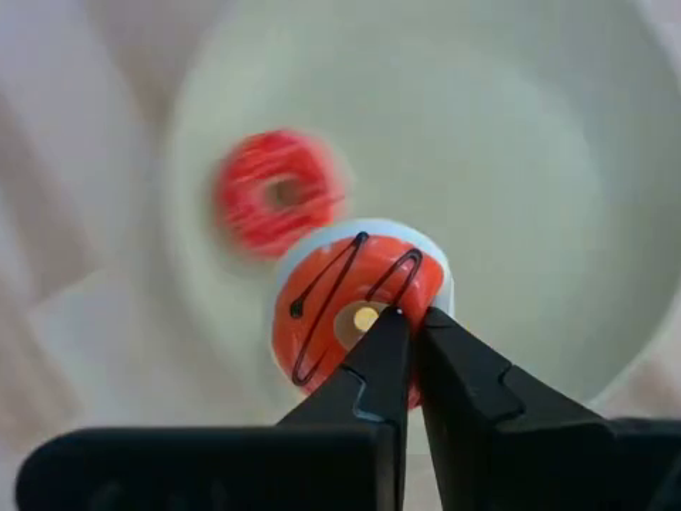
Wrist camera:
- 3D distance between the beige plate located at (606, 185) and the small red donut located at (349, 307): 5.7 in.
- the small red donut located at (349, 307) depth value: 4.1 in.
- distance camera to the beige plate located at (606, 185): 7.4 in.
